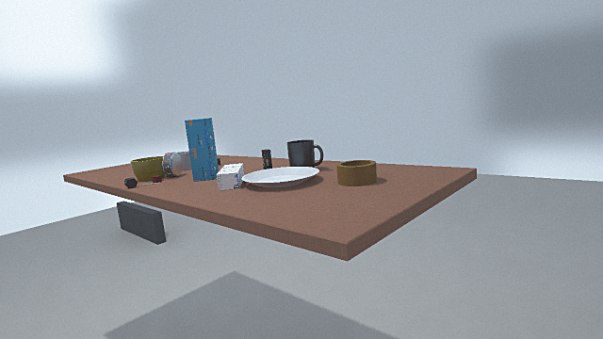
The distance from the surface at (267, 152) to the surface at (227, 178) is 191 mm.
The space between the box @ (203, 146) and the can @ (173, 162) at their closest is 79 mm.
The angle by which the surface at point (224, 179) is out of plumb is 1°.
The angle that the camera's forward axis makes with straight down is 80°.
